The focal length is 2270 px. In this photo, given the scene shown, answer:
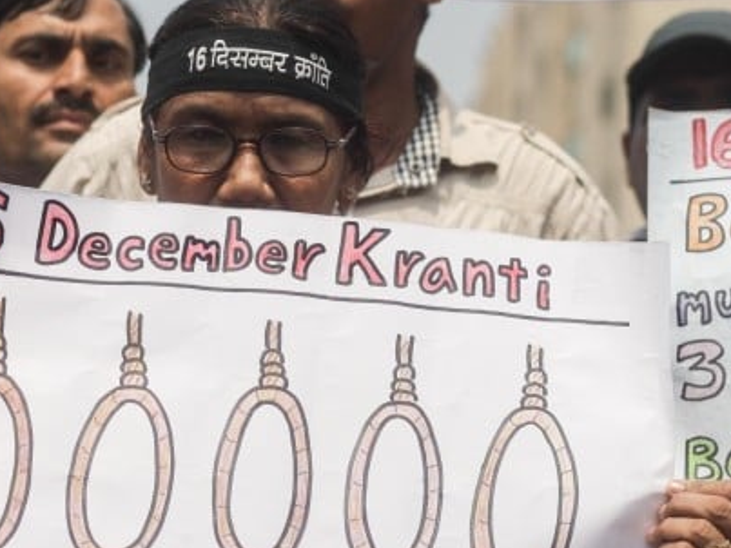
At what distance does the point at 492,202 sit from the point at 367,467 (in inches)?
61.6

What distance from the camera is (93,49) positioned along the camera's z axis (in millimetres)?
6190

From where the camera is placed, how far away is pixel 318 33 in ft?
13.1

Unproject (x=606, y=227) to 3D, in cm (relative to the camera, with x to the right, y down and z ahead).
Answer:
(53, -10, 498)

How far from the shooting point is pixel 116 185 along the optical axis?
494 centimetres

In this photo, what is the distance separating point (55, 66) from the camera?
20.2 feet

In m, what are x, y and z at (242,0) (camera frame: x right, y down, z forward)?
(-0.22, -0.49, 4.06)

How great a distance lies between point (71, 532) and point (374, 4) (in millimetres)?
1899

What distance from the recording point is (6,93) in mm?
6145

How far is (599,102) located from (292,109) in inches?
1820

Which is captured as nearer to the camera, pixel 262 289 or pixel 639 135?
pixel 262 289

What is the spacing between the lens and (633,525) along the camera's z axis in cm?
355

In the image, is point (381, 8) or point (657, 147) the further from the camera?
point (381, 8)

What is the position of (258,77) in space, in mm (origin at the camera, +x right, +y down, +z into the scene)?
(-180, -332, 3861)

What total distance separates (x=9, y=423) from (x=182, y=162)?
1.92 ft

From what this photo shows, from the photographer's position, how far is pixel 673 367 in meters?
3.84

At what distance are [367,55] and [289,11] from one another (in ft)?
3.29

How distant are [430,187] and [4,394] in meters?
1.73

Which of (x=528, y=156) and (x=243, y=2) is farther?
(x=528, y=156)

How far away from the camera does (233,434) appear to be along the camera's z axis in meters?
3.53

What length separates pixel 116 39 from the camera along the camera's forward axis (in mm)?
6263
